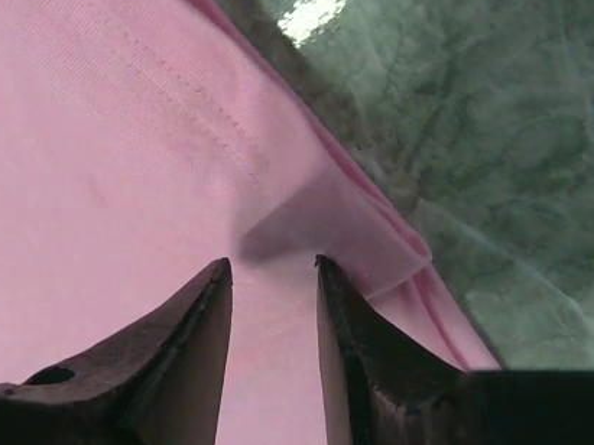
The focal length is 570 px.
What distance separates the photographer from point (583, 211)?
0.119 meters

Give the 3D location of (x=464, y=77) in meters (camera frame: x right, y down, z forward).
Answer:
(0.034, -0.029, 0.114)

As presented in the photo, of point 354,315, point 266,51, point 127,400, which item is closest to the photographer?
point 127,400

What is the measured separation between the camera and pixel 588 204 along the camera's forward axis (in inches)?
4.65

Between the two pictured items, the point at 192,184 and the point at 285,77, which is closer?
the point at 285,77

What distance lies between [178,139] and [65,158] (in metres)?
0.040

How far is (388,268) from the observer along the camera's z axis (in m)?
0.139

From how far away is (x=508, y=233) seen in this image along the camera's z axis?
0.128m

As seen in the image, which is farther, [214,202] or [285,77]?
[214,202]

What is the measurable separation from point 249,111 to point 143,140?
3.3cm

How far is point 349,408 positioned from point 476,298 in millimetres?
71

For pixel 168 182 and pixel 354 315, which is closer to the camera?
pixel 354 315

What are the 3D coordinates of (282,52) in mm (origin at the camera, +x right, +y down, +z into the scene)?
(-3, -38, 125)

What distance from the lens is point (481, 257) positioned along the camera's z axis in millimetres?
134

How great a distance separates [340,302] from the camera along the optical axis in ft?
0.372

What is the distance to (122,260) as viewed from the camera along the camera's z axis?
175 millimetres

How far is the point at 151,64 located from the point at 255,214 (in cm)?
4.5

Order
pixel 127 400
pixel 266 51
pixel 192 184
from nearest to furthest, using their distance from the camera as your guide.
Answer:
pixel 127 400 < pixel 266 51 < pixel 192 184

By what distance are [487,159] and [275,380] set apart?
0.327ft

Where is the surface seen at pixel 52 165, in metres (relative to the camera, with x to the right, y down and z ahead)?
(-0.070, -0.016, 0.162)

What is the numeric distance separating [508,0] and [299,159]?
0.054m

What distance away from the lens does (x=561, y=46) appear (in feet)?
0.344

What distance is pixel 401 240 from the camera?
0.439 ft
